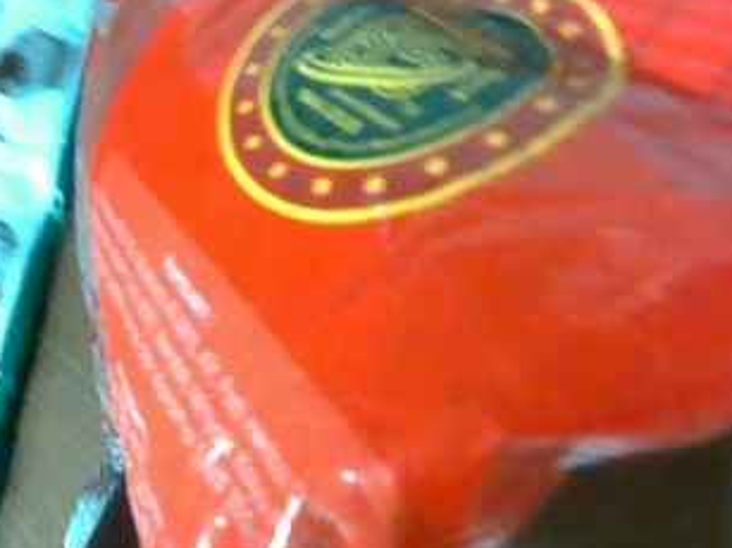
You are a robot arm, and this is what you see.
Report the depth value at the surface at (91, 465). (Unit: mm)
Relative to the camera, the surface at (91, 465) sits at a depth of 209 millimeters.

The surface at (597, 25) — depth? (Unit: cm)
The camera is separated from the surface at (597, 25) by 14.2 centimeters.

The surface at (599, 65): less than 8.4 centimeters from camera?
Nope

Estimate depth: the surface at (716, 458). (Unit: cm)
From where the picture was taken, the surface at (716, 458) is about 13.7 centimeters away.

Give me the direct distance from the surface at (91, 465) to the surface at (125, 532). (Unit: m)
The distance separating the surface at (91, 465) and the surface at (125, 532) is roughly 0.152 meters.

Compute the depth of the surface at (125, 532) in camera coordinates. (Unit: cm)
The range from the camera to the surface at (125, 532) is 7.0 centimeters.

